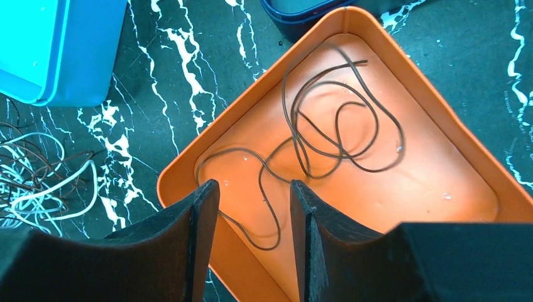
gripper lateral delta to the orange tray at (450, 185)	right 0.144 m
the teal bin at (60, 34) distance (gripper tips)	0.190 m
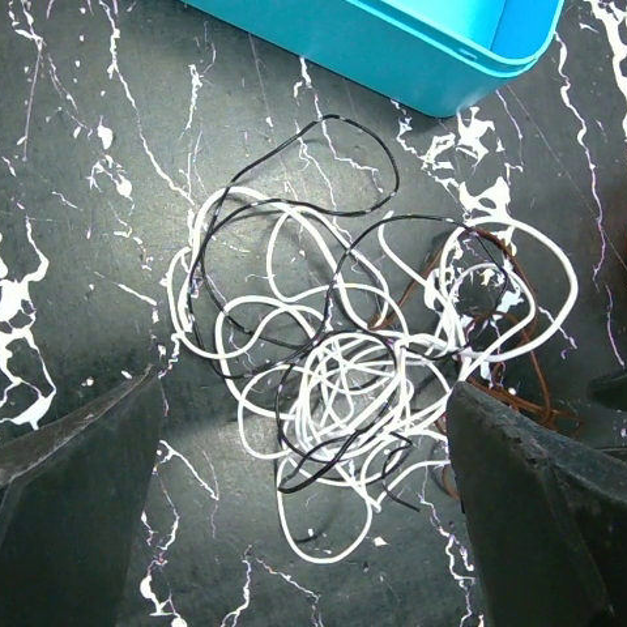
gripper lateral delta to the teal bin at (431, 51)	right 0.050 m
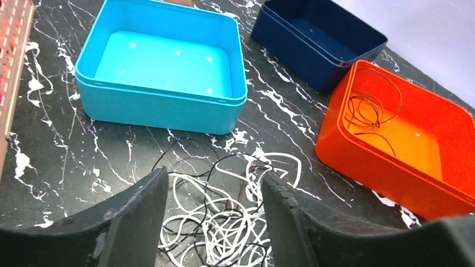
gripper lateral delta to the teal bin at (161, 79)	left 0.074 m
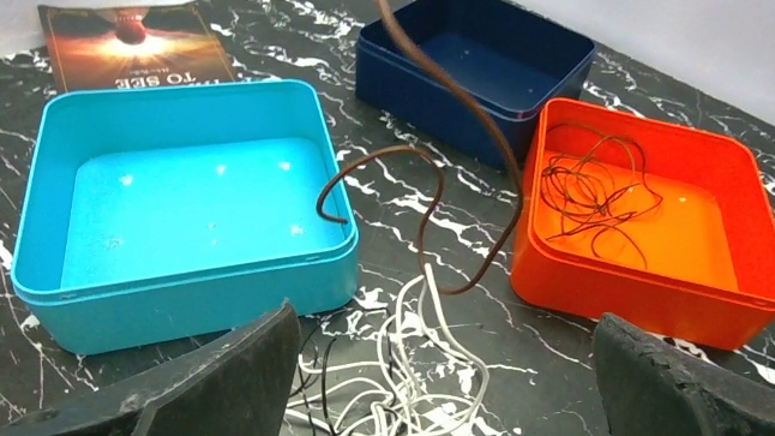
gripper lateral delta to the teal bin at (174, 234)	left 0.193 m
